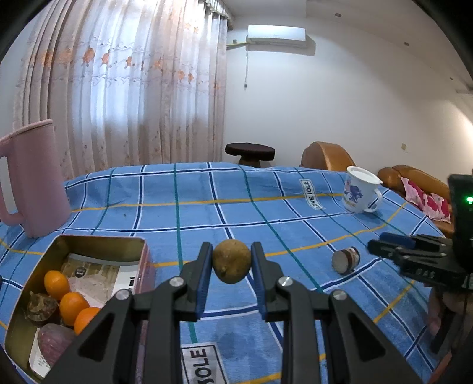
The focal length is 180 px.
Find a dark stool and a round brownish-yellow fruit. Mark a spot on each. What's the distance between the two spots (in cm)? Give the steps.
Dark stool: at (250, 150), depth ≈ 197.4 cm
Round brownish-yellow fruit: at (232, 265), depth ≈ 10.4 cm
Difference across the image ≈ 65.2 cm
Depth difference = 197.4 − 10.4 = 187.0 cm
Distance = √(difference across the image² + depth difference²) = √(65.2² + 187.0²) = 198.0 cm
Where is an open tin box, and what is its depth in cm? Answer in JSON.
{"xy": [100, 241], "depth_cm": 17.8}
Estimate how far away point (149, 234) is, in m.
0.26
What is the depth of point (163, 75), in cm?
111.3
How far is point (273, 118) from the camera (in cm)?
226.2
